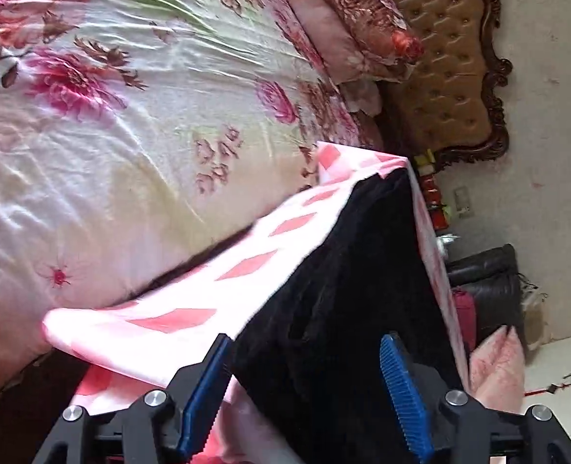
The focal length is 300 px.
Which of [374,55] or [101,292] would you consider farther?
[374,55]

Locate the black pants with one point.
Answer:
[358, 298]

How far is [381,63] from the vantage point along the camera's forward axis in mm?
1059

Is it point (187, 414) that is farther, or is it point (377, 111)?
point (377, 111)

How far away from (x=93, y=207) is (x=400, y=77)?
1.398m

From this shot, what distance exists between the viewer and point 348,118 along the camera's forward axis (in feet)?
3.551

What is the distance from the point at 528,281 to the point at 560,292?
0.317 m

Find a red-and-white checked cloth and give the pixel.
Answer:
(261,254)

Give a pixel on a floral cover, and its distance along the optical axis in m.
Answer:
(90, 112), 0.286 m

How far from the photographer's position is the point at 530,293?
4.128ft

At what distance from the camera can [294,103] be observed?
2.405 feet

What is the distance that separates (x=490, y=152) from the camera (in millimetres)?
1277

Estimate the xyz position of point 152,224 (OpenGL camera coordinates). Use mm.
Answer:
(-158, 12, -337)

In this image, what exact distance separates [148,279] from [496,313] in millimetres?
1521

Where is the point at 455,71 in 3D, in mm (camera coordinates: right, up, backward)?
(844, 869, -1231)

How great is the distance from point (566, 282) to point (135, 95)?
2.166 meters

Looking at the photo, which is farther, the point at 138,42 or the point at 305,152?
the point at 305,152

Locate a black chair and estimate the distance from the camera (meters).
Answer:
(490,283), 1.264 meters

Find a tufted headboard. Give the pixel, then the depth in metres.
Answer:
(451,53), 1.208 metres

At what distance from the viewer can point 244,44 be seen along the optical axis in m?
0.614

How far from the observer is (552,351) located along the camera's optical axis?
1.281 m

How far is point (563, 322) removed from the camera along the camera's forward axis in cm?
128.6
